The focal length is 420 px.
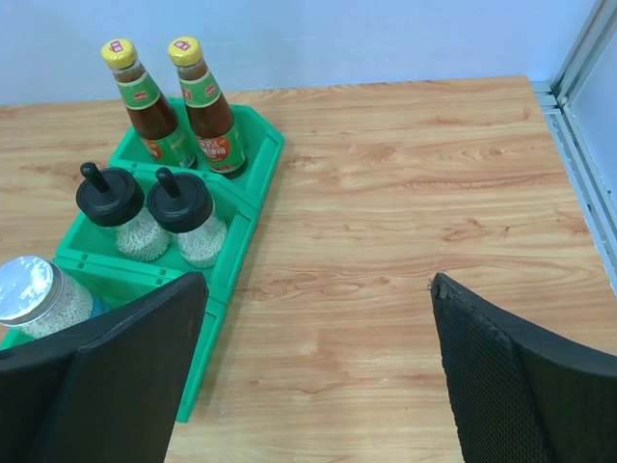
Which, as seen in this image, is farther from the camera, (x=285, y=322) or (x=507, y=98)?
(x=507, y=98)

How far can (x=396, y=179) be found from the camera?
553 millimetres

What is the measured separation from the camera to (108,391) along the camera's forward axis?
9.2cm

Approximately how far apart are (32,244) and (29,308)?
0.256 m

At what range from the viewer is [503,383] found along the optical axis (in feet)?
0.267

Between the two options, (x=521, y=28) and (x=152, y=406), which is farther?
(x=521, y=28)

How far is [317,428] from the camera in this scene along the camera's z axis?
413 millimetres

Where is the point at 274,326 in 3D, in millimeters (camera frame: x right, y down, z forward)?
(-38, 107, 470)

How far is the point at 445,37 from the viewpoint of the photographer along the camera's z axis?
1.901 ft

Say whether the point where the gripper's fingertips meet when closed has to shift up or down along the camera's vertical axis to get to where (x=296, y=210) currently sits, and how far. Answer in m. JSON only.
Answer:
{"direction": "up", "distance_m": 0.046}

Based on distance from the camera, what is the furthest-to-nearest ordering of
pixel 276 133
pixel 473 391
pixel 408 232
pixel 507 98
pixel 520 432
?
pixel 507 98, pixel 276 133, pixel 408 232, pixel 473 391, pixel 520 432

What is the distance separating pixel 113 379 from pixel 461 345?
8.6 centimetres

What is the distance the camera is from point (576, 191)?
0.545 meters

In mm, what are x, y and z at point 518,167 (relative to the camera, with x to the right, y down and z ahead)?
(286, -87, 547)

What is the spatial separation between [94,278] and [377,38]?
1.564 ft

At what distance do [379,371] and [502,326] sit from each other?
36.9 centimetres

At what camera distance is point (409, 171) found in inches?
21.99

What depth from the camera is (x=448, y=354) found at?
0.124m

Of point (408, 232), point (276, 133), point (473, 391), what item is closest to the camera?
point (473, 391)

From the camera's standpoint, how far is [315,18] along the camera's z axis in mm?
558

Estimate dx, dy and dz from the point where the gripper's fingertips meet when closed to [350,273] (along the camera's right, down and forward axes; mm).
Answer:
(48, 31, 343)

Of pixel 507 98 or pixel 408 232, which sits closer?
pixel 408 232

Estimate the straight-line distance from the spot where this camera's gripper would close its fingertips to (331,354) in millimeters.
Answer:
321

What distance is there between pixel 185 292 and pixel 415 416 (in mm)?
354

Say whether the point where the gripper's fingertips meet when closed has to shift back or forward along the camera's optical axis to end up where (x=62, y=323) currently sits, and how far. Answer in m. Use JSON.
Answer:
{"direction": "forward", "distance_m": 0.221}

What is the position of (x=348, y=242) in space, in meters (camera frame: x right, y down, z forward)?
(0.050, 0.014, 0.513)

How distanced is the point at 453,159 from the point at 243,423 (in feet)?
1.379
